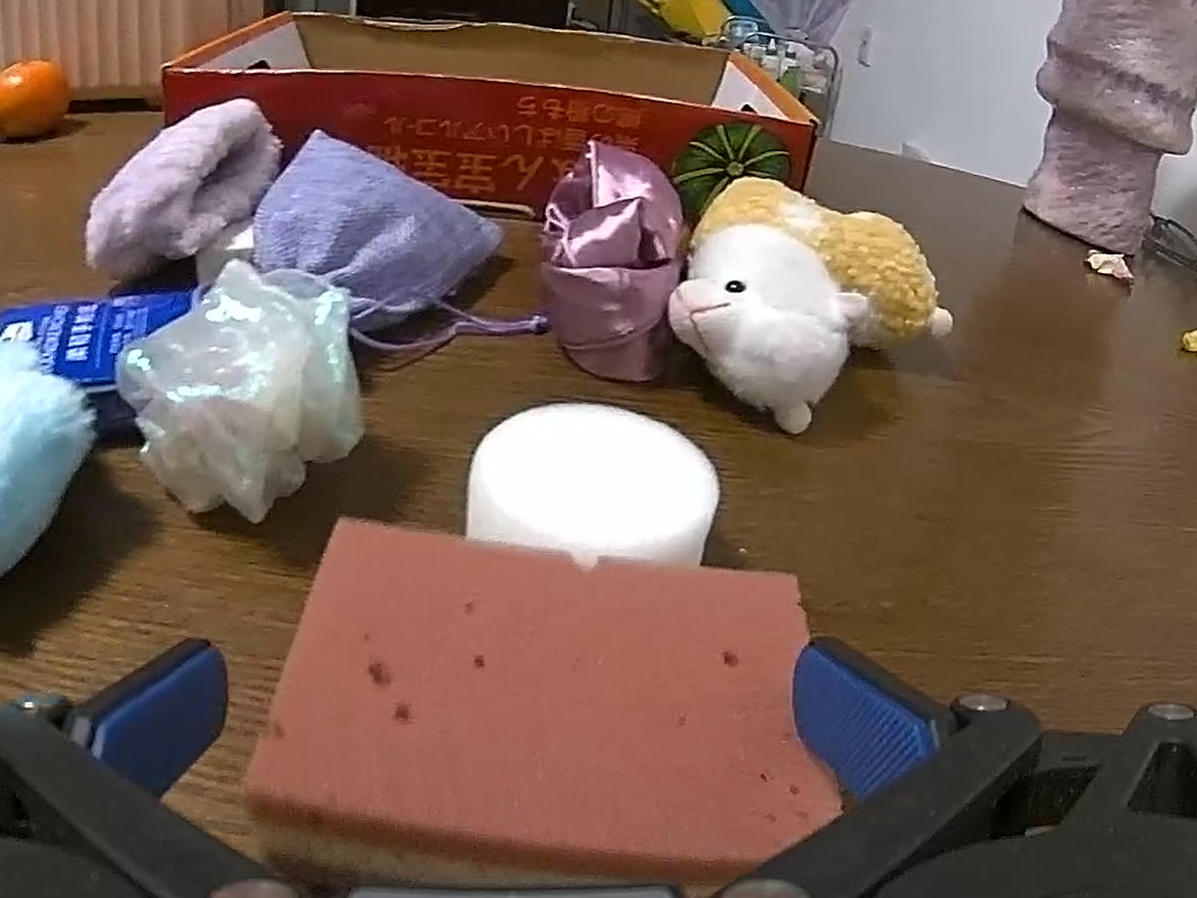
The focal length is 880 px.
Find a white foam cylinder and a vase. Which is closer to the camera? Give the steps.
White foam cylinder: at (591, 483), depth ≈ 20.3 cm
Vase: at (1122, 90), depth ≈ 48.2 cm
Depths: 20.3 < 48.2
Answer: white foam cylinder
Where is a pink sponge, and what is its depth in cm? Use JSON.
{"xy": [548, 694], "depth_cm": 13.4}
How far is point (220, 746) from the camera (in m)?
0.169
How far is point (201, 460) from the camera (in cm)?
20.5
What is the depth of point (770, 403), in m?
0.283
